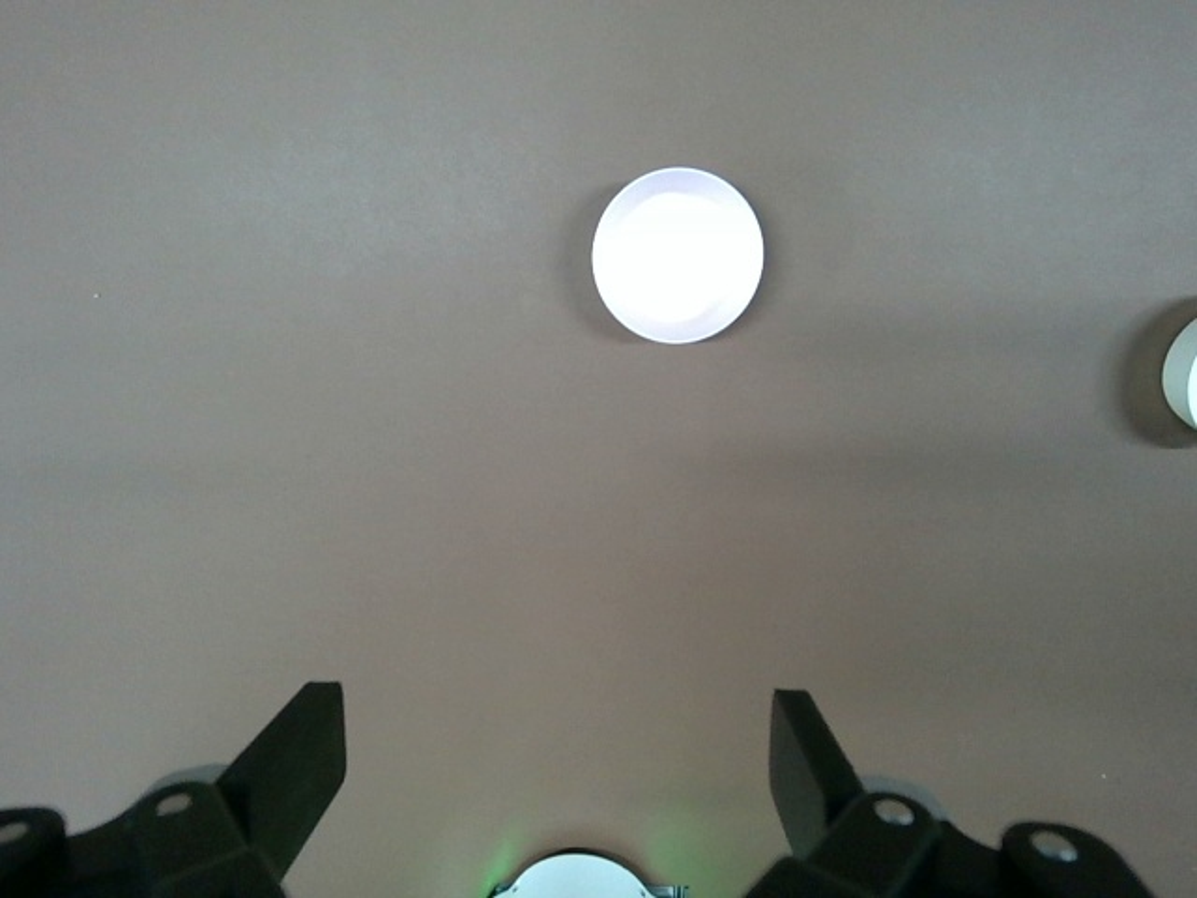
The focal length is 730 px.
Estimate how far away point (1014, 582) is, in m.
0.600
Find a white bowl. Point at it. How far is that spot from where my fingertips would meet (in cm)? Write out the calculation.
Where the fingertips would meet: at (558, 731), depth: about 16.4 cm
White bowl: at (679, 244), depth: about 54.2 cm
Ahead = object depth - fingertip depth = 54.2 - 16.4 = 37.8 cm
Right of the fingertips: about 6.7 cm
Down from the fingertips: about -22.2 cm
Total distance = sqrt(ahead^2 + right^2 + down^2) = sqrt(37.8^2 + 6.7^2 + (-22.2)^2) = 44.3 cm
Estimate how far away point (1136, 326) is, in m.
0.547
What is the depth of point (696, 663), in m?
0.632
